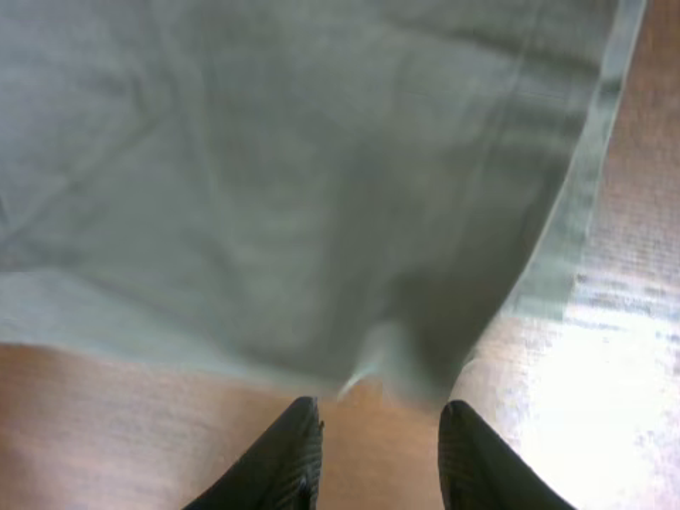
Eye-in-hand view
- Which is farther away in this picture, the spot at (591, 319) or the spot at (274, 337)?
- the spot at (274, 337)
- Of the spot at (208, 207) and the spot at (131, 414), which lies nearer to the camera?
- the spot at (208, 207)
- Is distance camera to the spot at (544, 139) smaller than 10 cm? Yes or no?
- no
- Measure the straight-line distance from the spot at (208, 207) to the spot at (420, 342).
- 11.0 cm
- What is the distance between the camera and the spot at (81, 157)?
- 20.7 cm
